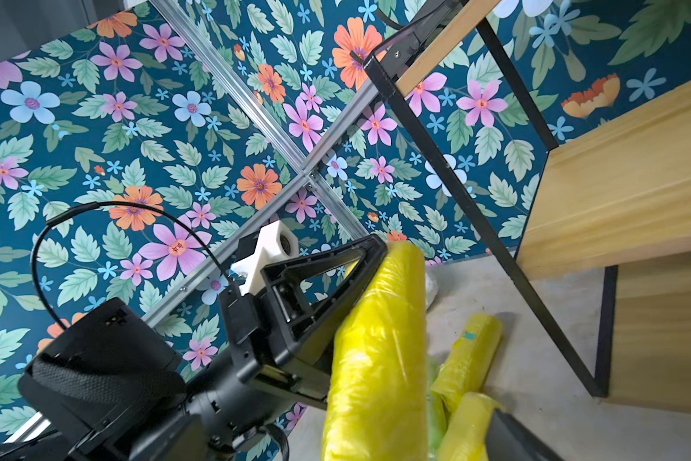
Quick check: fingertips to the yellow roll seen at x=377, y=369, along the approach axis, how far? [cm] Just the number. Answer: 3.3
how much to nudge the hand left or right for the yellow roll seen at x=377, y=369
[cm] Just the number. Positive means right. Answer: +1.6
